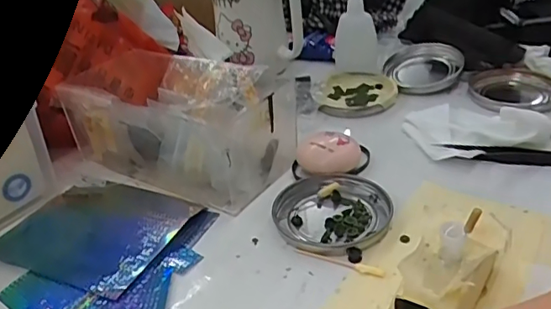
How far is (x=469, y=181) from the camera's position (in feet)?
1.32

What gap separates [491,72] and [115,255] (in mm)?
390

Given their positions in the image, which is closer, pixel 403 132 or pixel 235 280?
pixel 235 280

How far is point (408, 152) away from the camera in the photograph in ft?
1.40

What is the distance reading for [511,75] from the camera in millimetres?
525

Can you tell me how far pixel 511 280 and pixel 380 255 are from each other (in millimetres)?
74

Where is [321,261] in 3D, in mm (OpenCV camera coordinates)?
(28, 66, 331)

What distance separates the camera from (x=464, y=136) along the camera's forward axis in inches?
16.86

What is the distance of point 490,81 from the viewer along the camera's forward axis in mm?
526

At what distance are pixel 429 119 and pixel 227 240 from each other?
20.8 centimetres

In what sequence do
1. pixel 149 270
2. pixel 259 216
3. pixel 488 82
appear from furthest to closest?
pixel 488 82 → pixel 259 216 → pixel 149 270

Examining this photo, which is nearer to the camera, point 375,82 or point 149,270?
point 149,270

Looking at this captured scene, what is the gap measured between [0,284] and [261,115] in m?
0.20

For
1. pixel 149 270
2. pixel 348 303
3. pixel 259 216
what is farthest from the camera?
pixel 259 216

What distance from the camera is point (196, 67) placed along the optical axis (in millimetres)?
448

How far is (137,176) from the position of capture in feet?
1.42

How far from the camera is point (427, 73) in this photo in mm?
601

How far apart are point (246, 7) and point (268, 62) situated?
6.3 centimetres

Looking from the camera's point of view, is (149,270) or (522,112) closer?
(149,270)

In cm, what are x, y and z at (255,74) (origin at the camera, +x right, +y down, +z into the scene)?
(-1.5, -6.2, 41.4)

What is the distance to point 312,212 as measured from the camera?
1.238 ft

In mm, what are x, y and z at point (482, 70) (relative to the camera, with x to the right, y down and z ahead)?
(204, -83, 530)

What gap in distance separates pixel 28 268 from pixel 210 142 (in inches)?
5.57
